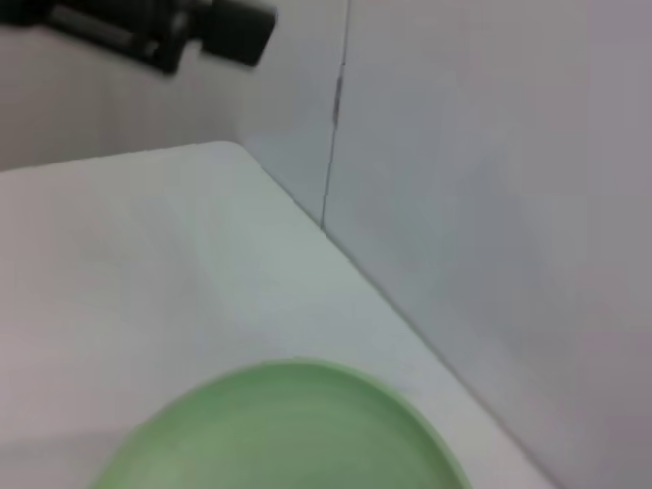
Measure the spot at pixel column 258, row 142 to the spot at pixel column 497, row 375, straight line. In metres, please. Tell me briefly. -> 0.407 meters or so.
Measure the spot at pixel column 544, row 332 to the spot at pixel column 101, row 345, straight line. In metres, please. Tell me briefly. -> 0.325 meters or so.
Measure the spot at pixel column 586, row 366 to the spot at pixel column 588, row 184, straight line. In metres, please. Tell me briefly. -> 0.115 meters or so.
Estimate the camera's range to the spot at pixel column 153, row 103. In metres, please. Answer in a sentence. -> I'd say 1.040 meters.
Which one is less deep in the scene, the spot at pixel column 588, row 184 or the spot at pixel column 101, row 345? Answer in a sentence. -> It looks like the spot at pixel column 588, row 184 is nearer.
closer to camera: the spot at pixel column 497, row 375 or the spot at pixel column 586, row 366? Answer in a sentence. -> That would be the spot at pixel column 586, row 366.
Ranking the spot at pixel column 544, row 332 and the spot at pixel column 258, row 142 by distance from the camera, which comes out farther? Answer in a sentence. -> The spot at pixel column 258, row 142 is deeper.
